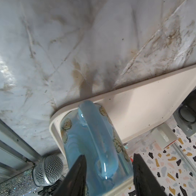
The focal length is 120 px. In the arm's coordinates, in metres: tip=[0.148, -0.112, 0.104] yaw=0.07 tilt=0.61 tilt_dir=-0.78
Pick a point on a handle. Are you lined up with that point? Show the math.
Handle: at (99, 134)
Where the gripper would land, going straight down: (75, 74)
Gap right in the image: about 0.002 m
Gap up in the image: about -0.019 m
Image right, in the arm's axes = (cos(yaw), sin(yaw)) = (cos(0.07), sin(0.07)) = (0.998, 0.070)
Image up, in the arm's axes = (-sin(yaw), cos(yaw)) = (-0.070, 0.998)
Move = gap right * image right + gap up * image up = 0.002 * (0.998, 0.070) + (-0.019) * (-0.070, 0.998) = (0.003, -0.019) m
Goal = tip + move = (0.148, -0.112) + (0.003, -0.019) = (0.151, -0.131) m
Distance to move = sqrt(0.003^2 + (-0.019)^2) = 0.019 m
Lined up (within 0.02 m)? 0.019 < 0.02, so yes
